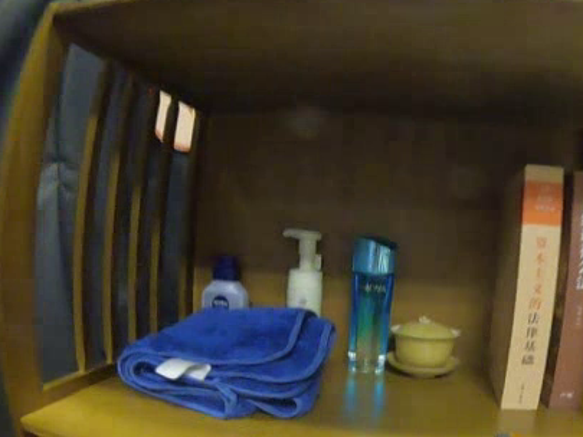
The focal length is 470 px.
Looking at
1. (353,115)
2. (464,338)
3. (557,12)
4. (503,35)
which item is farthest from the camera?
(353,115)

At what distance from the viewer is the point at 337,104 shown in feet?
1.948

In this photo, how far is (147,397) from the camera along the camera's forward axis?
40.8 cm

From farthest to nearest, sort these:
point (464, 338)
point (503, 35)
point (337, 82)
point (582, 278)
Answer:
point (464, 338), point (337, 82), point (582, 278), point (503, 35)

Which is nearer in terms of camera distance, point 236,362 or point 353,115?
point 236,362

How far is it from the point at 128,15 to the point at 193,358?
35.4 cm

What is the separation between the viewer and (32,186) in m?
0.349

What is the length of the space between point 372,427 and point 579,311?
238 millimetres

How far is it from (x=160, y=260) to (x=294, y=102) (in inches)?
11.22

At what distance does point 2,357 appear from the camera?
318 mm

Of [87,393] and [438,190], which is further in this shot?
[438,190]

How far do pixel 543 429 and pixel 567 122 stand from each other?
17.16 inches

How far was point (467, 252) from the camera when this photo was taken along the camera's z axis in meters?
0.584

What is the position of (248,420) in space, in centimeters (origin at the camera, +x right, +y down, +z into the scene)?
(-4.4, 19.7, 37.2)

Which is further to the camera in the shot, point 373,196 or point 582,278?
point 373,196

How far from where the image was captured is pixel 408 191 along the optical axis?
23.97 inches

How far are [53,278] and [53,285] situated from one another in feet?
0.061

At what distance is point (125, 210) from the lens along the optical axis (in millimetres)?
507

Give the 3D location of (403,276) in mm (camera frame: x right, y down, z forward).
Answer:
(146, 87, 600)

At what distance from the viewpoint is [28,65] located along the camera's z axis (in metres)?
0.334

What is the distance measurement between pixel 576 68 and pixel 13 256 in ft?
1.728

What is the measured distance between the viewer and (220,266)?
61.7 cm

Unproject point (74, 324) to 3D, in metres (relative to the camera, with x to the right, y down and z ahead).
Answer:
(-0.217, 0.110, 0.418)
